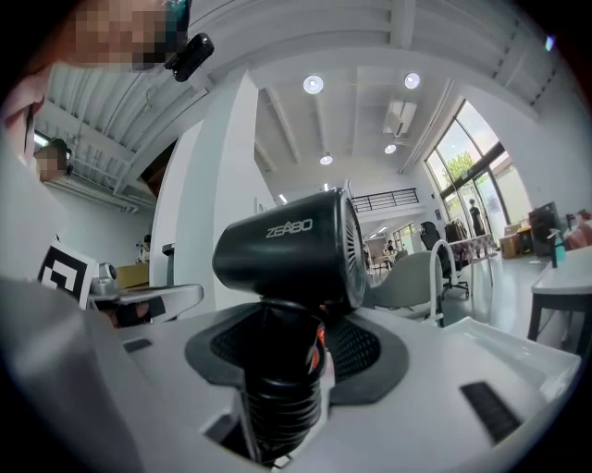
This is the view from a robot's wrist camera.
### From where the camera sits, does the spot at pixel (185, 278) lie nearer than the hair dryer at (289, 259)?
nope

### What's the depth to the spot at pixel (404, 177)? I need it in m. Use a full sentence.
The spot at pixel (404, 177) lies at roughly 4.903 m from the camera.

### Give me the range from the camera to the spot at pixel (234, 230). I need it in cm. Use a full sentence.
From the viewpoint of this photo, the spot at pixel (234, 230) is 10.9 cm away.

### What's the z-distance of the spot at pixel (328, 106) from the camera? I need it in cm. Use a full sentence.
The range from the camera to the spot at pixel (328, 106) is 336.7 cm.

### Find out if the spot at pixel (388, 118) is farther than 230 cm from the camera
yep

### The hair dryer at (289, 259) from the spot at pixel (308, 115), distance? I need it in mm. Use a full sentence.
The vector from the hair dryer at (289, 259) to the spot at pixel (308, 115) has a length of 5518 mm.

